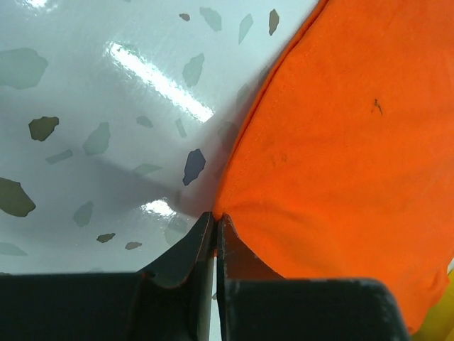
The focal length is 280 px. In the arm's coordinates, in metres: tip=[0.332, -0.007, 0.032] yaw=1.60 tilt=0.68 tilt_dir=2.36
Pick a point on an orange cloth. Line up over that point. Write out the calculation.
Orange cloth: at (336, 188)
Where the gripper would land: (197, 200)
Error right in the picture ~ 0.114 m
Error up in the picture ~ -0.014 m (measured parallel to the ground, though from here the point appears above the landing spot)
Picture right, in the arm's axes = (cos(yaw), sin(yaw)) = (cos(1.60), sin(1.60)) = (-0.029, 1.000)
Picture up, in the arm's axes = (-sin(yaw), cos(yaw)) = (-1.000, -0.029)
Move = error right * picture right + error up * picture up = 0.114 * (-0.029, 1.000) + (-0.014) * (-1.000, -0.029) = (0.011, 0.114) m
Target = tip + move = (0.332, -0.007) + (0.011, 0.114) = (0.343, 0.107) m
Distance to move = sqrt(0.011**2 + 0.114**2) = 0.115 m
Lined up to begin with (within 0.02 m)? 0.115 >= 0.02, so no
